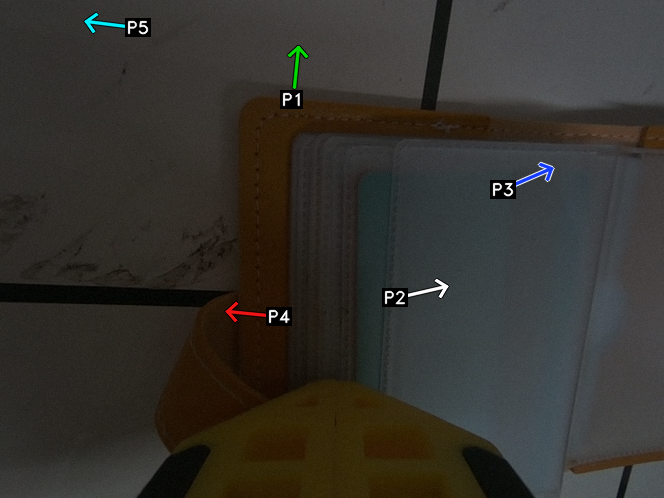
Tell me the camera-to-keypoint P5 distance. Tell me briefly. The depth is 7.5 cm.
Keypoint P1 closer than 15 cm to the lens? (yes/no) Yes
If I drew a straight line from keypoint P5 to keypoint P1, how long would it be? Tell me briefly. Just about 4.0 cm.
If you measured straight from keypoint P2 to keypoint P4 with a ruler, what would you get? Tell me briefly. It comes to 4.8 cm.
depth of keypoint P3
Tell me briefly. It's about 9.0 cm away.
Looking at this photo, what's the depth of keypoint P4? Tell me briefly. 8.8 cm, roughly.
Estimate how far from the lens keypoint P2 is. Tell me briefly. Roughly 9.1 cm.
